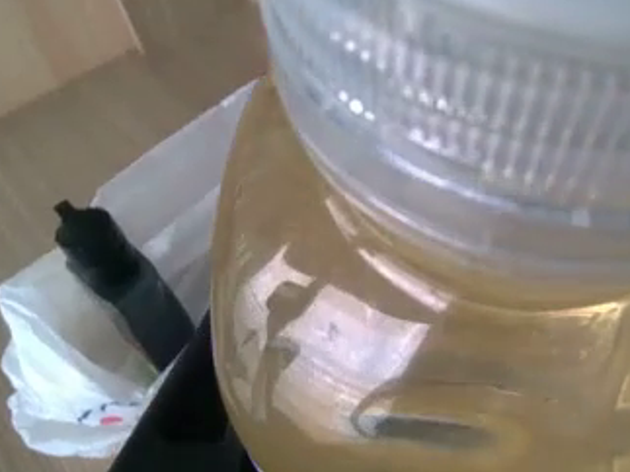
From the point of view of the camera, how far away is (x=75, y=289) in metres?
0.45

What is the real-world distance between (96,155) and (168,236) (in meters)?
0.19

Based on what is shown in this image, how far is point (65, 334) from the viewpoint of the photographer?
15.74 inches

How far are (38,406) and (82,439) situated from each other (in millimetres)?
51

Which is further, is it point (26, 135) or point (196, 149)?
point (26, 135)

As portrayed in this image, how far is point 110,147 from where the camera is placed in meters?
0.67

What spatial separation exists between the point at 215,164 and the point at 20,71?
313 mm

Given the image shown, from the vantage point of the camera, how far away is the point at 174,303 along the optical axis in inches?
15.76

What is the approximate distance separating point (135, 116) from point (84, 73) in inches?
4.46

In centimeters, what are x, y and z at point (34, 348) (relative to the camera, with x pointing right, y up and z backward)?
(-16.9, -6.9, -40.4)

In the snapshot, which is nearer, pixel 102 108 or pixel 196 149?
pixel 196 149

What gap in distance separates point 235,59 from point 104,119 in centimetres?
15.8

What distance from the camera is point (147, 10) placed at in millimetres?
755

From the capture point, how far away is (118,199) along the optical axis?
0.54m

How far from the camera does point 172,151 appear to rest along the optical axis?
1.817 ft

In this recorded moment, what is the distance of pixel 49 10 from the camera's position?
0.72 metres

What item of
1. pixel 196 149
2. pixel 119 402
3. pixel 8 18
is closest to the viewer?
pixel 119 402

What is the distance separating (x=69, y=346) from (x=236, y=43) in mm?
485

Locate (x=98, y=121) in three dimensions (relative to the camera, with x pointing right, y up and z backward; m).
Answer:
(-0.225, 0.119, -0.712)

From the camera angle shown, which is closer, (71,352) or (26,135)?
(71,352)

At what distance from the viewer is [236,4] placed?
2.643 feet

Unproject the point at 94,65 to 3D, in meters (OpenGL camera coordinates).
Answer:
(-0.247, 0.193, -0.773)

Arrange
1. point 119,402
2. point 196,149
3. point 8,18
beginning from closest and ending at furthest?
point 119,402 → point 196,149 → point 8,18
